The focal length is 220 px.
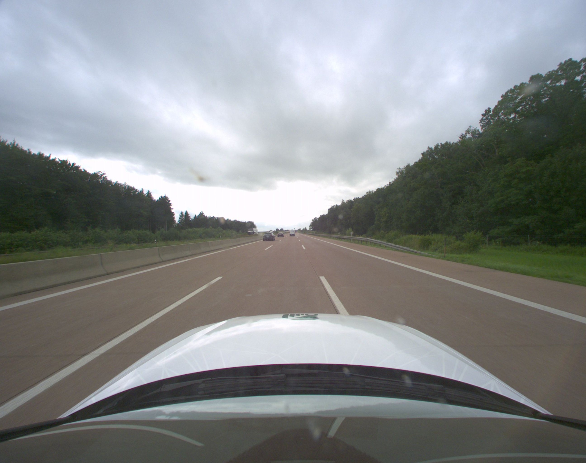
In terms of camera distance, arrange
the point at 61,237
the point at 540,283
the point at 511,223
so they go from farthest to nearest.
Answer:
the point at 61,237 → the point at 511,223 → the point at 540,283

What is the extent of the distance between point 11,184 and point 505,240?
95.1 meters

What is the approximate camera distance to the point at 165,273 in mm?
8505

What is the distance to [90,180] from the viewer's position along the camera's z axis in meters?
69.0

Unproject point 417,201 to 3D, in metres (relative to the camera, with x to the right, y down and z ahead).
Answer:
(28.93, -6.93, 52.93)

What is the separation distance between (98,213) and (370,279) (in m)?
95.0

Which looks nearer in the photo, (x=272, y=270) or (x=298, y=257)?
(x=272, y=270)

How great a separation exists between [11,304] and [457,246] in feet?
89.8

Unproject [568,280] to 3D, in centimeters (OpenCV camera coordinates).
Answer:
(776, 142, 628)

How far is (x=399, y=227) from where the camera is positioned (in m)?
62.5

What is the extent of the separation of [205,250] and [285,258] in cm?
835

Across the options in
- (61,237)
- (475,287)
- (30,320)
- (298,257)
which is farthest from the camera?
(61,237)

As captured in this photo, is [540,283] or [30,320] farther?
[540,283]

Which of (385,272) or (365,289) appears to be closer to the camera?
(365,289)

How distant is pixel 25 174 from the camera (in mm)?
51077

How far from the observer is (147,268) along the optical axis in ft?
31.9

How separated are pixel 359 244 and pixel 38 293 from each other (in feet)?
75.6

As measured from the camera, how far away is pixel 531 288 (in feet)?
18.3

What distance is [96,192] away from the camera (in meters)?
71.7

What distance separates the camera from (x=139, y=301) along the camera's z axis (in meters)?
5.06

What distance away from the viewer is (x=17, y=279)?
19.0 feet

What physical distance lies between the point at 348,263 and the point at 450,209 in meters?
44.9

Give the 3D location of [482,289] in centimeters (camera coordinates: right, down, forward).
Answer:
(471, 149, 557)
